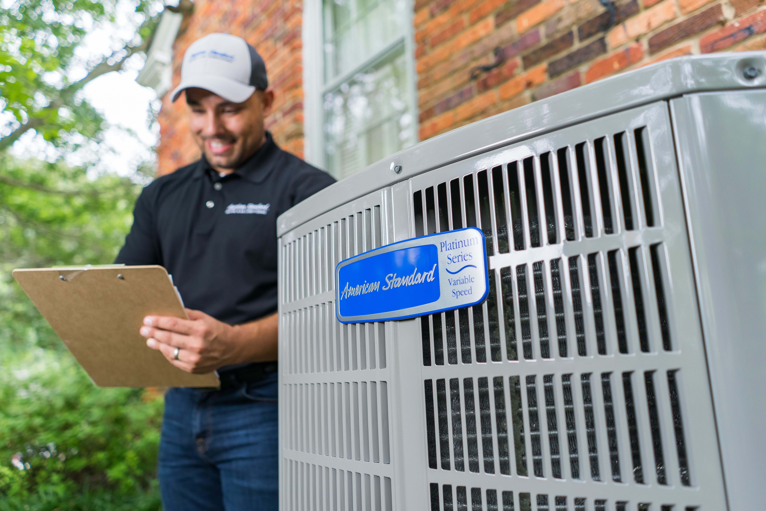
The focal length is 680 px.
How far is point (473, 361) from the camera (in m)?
0.742
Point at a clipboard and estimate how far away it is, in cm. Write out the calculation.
Pixel: (111, 320)
Edge pixels: (14, 269), (217, 386)
Size in pixels = sqrt((217 - 14)**2 + (386 - 269)**2) = 234 px
True size ~ 36.6 cm
Depth = focal length * true size / size in pixels = 680 * 36.6 / 234 = 106.4 cm
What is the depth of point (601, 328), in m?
0.702
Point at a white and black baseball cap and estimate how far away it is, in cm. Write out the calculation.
Pixel: (222, 67)
Edge pixels: (181, 63), (265, 71)
Size in pixels = sqrt((265 - 181)**2 + (71 - 63)**2) = 84 px
True size ~ 17.4 cm
Depth = focal length * true size / size in pixels = 680 * 17.4 / 84 = 140.9 cm
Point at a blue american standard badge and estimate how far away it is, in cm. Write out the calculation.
Pixel: (413, 277)
Edge pixels: (336, 297), (485, 260)
Size in pixels = sqrt((485 - 336)**2 + (297 - 260)**2) = 154 px
True size ~ 17.6 cm
Depth = focal length * true size / size in pixels = 680 * 17.6 / 154 = 77.7 cm
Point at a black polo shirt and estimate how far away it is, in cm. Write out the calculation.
Pixel: (220, 231)
Edge pixels: (168, 270), (309, 165)
Size in pixels = sqrt((309 - 168)**2 + (270 - 165)**2) = 176 px
True size ~ 35.4 cm
Depth = focal length * true size / size in pixels = 680 * 35.4 / 176 = 136.8 cm
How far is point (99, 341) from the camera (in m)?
1.130
